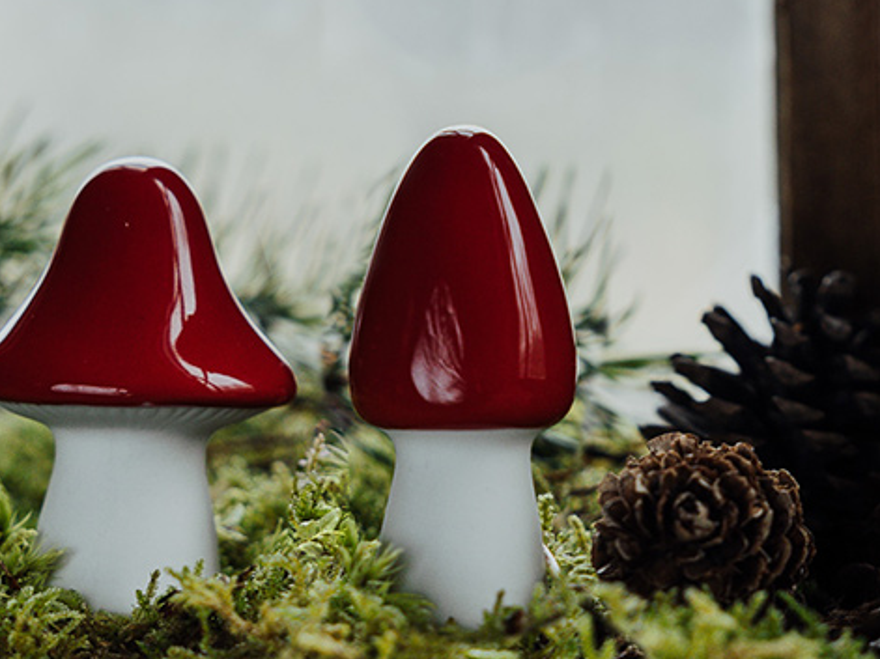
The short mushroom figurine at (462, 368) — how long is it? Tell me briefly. At full length, the short mushroom figurine at (462, 368) measures close to 10.2 centimetres.
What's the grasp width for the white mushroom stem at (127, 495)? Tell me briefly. The white mushroom stem at (127, 495) measures 3.5 centimetres across.
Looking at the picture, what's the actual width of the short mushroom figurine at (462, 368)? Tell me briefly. The short mushroom figurine at (462, 368) has a width of 4.6 centimetres.
